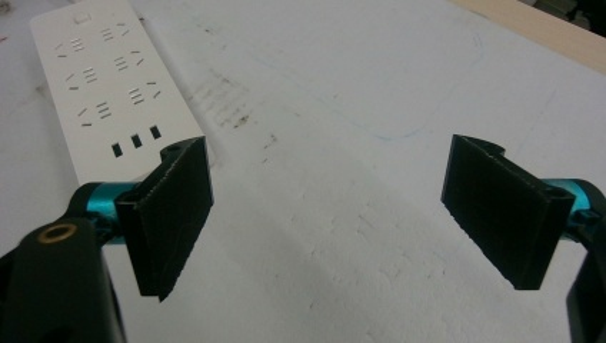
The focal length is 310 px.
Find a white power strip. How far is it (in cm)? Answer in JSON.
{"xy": [123, 110], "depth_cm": 23.0}
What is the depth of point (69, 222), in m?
0.068
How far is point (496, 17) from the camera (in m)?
0.319
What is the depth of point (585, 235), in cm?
7.1
